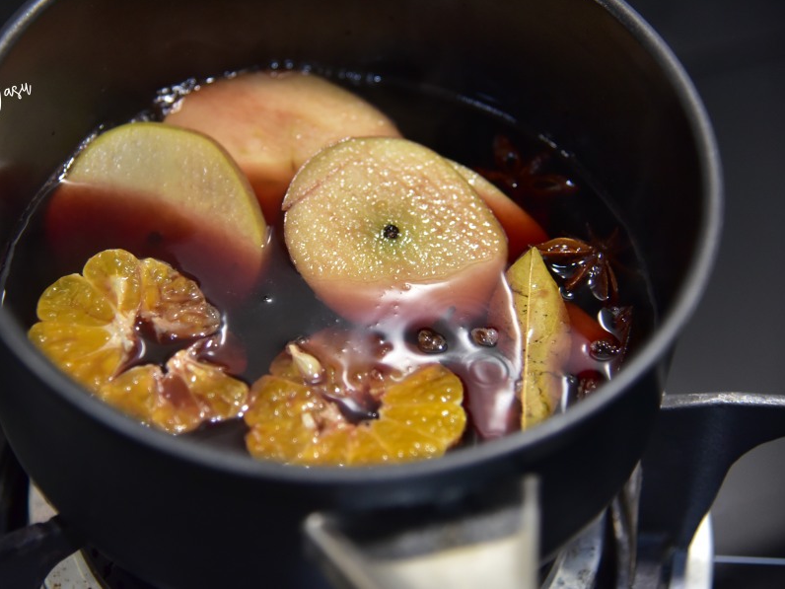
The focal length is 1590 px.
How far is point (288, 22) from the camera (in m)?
0.459
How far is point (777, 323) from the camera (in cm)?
48.1
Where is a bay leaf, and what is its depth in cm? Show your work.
Pixel: (539, 336)
Opposite edges: (534, 248), (543, 419)
Span in the image = sqrt((543 - 534)^2 + (419 - 248)^2) = 171 px
Actual span: about 4.4 cm
Distance from the camera = focal length * actual span / span in the image = 1590 * 4.4 / 171 = 40.9 cm
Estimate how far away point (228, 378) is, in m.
0.392
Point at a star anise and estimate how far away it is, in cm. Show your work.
Pixel: (525, 172)
Opposite edges: (493, 156), (569, 192)
Span in the image = sqrt((569 - 493)^2 + (192 - 156)^2) = 84 px
Actual span: about 2.4 cm
Distance from the camera = focal length * actual span / span in the image = 1590 * 2.4 / 84 = 45.4 cm
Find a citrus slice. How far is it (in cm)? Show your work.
Pixel: (344, 439)
Opposite edges: (249, 427), (464, 415)
Span in the image = sqrt((464 - 249)^2 + (427 - 415)^2) = 215 px
Actual span: about 5.0 cm
Distance from the camera = focal length * actual span / span in the image = 1590 * 5.0 / 215 = 37.0 cm
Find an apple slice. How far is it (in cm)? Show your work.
Pixel: (276, 123)
Opposite edges: (166, 121), (394, 127)
Span in the image = sqrt((394 - 166)^2 + (127 - 121)^2) = 228 px
Actual span: about 6.6 cm
Distance from the camera = focal length * actual span / span in the image = 1590 * 6.6 / 228 = 46.0 cm
